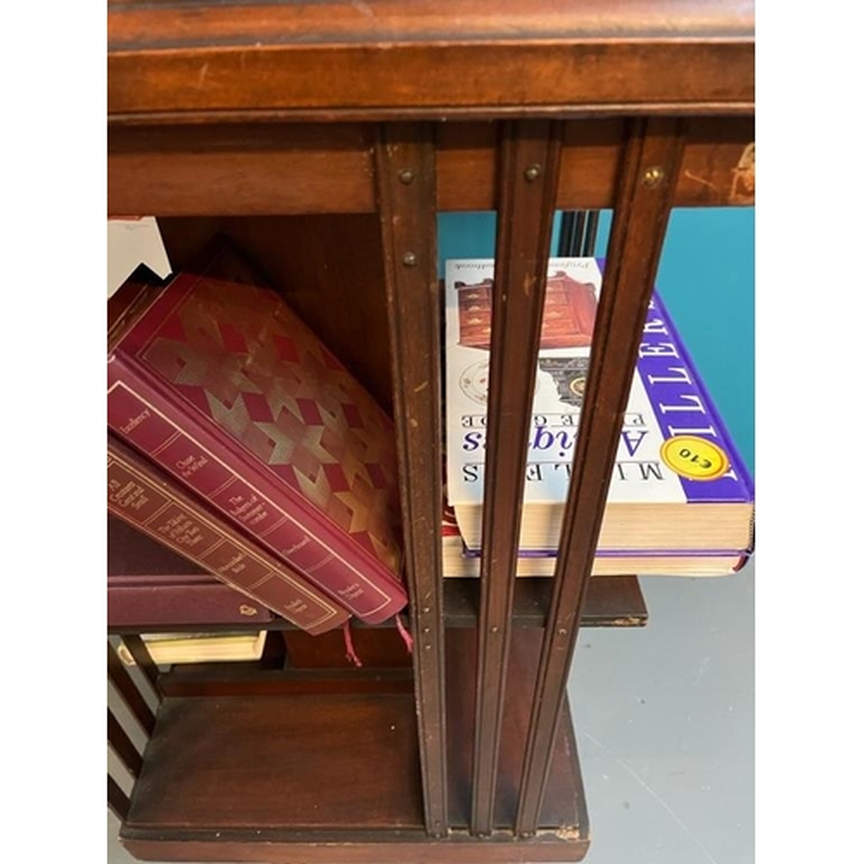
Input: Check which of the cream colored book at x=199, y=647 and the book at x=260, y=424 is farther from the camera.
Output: The cream colored book, it's more distant.
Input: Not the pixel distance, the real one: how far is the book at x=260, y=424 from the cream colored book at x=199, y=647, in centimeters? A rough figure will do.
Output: 35 centimeters
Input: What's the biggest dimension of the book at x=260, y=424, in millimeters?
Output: I'd guess 227 millimeters.
